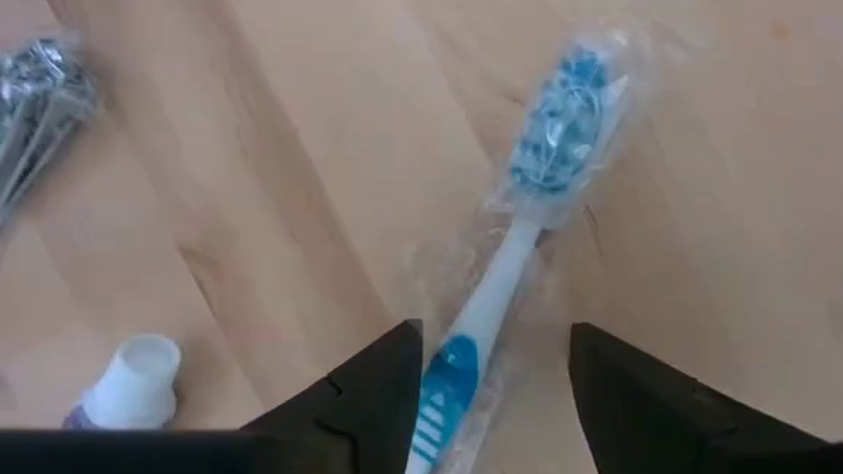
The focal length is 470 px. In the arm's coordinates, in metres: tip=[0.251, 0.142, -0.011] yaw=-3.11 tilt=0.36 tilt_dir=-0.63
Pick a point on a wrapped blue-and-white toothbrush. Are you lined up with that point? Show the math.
Wrapped blue-and-white toothbrush: at (509, 262)
Where the gripper would land: (507, 334)
Offset right in the image ≈ 0.001 m
Offset up in the image ≈ 0.017 m
Image right, in the arm's axes = (cos(yaw), sin(yaw)) = (cos(-3.11), sin(-3.11)) = (-1.000, -0.032)
Image up, in the arm's axes = (-sin(yaw), cos(yaw)) = (0.032, -1.000)
Move = offset right × image right + offset up × image up = 0.001 × (-1.000, -0.032) + 0.017 × (0.032, -1.000) = (0.000, -0.017) m
Goal = tip + move = (0.251, 0.142) + (0.000, -0.017) = (0.251, 0.125) m
Length of the move = √(0.000² + (-0.017)²) = 0.017 m
Lined up (within 0.02 m)? 0.017 < 0.02, so yes
